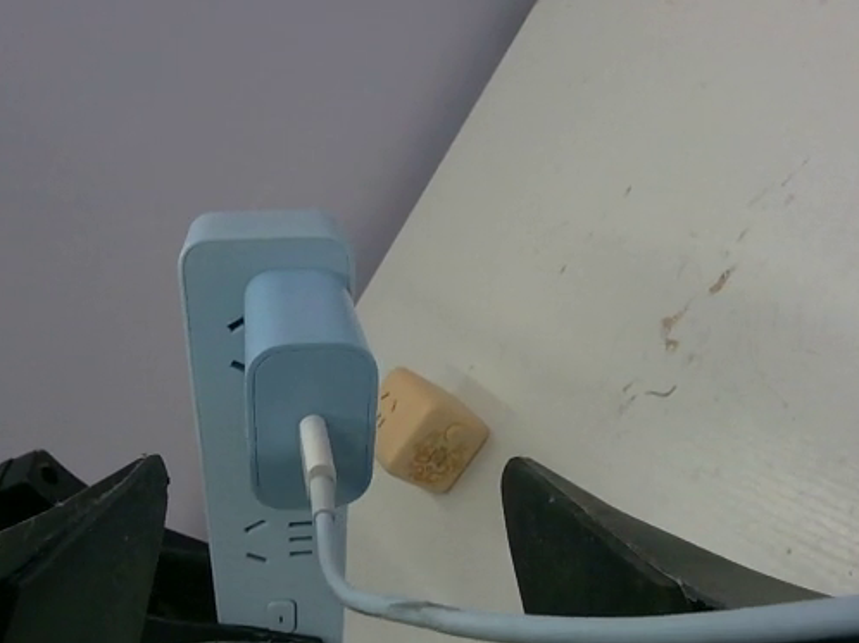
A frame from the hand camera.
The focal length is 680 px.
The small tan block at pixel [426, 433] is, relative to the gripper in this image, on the right.
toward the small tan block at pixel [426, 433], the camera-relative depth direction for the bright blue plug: farther
